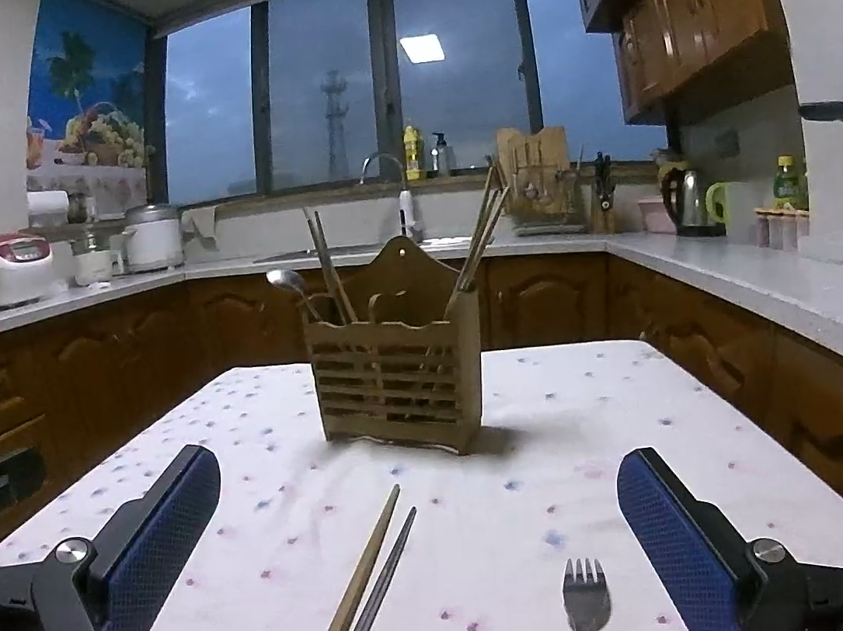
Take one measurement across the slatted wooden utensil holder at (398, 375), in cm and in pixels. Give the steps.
Physical span ≈ 18.9 cm
Edges: (392, 239), (392, 441)
Span in the image = 441 − 239 = 202 px
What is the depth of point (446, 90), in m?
2.009
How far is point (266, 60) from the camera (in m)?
2.107
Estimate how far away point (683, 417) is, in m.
0.398
